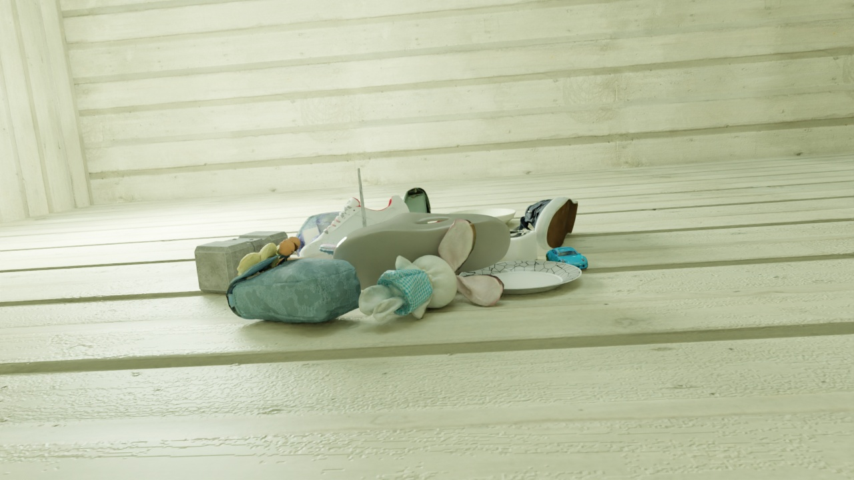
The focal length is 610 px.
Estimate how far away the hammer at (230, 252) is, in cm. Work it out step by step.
Edges: (194, 259), (287, 236)
Physical size across the line of sight ~ 16.5 cm
Size in the image = sqrt((287 - 194)**2 + (259 - 236)**2) = 96 px
Depth = focal length * physical size / size in the image = 610 * 16.5 / 96 = 104.8 cm
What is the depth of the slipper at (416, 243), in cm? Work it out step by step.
Edges: (333, 257), (509, 228)
Physical size across the line of sight ~ 26.8 cm
Size in the image = sqrt((509 - 333)**2 + (257 - 228)**2) = 178 px
Depth = focal length * physical size / size in the image = 610 * 26.8 / 178 = 91.8 cm
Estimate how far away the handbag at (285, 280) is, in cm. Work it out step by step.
Edges: (226, 292), (360, 292)
Physical size across the line of sight ~ 18.6 cm
Size in the image = 360 - 226 = 134 px
Depth = focal length * physical size / size in the image = 610 * 18.6 / 134 = 84.7 cm
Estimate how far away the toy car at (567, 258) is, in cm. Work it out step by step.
Edges: (546, 253), (588, 265)
Physical size across the line of sight ~ 7.5 cm
Size in the image = sqrt((588 - 546)**2 + (265 - 253)**2) = 44 px
Depth = focal length * physical size / size in the image = 610 * 7.5 / 44 = 104.0 cm
